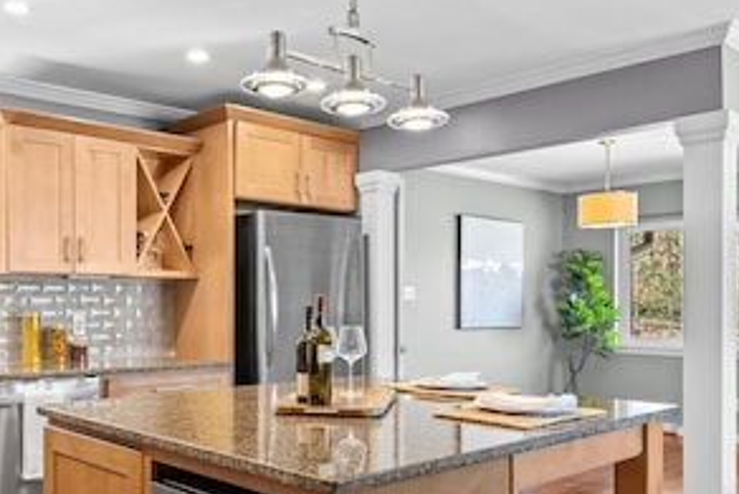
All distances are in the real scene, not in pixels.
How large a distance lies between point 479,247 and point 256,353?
130 inches

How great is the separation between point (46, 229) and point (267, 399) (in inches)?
81.5

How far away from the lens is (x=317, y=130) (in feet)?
16.1

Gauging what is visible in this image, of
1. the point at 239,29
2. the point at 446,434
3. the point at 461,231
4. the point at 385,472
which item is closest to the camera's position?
the point at 385,472

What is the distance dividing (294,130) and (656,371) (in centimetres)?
468

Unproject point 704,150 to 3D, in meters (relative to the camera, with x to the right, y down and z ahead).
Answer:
(1.46, -0.41, 3.77)

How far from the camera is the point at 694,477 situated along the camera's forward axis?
3700 millimetres

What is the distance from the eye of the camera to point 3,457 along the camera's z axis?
3.41m

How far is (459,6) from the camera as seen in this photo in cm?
343

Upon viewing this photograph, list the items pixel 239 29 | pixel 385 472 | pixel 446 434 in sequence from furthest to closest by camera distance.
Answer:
pixel 239 29 > pixel 446 434 > pixel 385 472

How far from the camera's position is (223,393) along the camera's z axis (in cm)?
267

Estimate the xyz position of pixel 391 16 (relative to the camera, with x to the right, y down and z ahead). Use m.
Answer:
(0.07, -0.96, 3.52)

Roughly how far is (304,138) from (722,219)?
2326mm

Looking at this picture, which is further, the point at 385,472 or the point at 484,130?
the point at 484,130

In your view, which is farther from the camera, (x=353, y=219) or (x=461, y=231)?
(x=461, y=231)

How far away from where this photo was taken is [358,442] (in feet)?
5.79

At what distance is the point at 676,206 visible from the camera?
757 cm

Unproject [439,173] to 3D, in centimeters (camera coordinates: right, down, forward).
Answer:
(55, -59, 685)

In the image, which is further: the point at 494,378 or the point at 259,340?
the point at 494,378

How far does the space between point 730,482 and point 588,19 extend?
2132 millimetres

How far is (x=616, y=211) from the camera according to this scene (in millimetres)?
5931

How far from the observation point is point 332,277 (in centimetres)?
477

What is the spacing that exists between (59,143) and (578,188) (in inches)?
215
